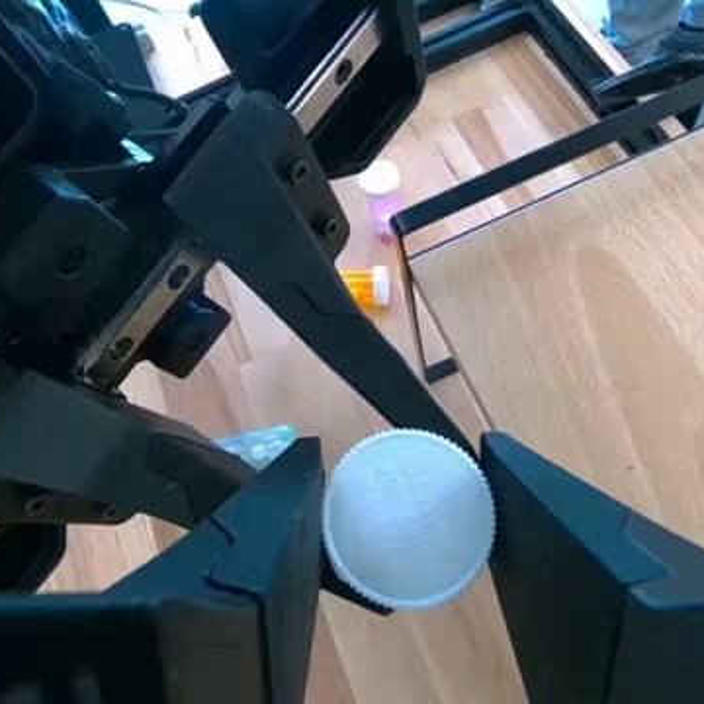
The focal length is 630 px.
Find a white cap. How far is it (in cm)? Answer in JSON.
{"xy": [411, 513], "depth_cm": 9.4}
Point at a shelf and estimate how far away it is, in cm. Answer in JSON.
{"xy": [687, 294], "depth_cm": 24.9}
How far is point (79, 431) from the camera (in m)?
0.120
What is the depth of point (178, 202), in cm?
11.5
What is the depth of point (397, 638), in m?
0.355
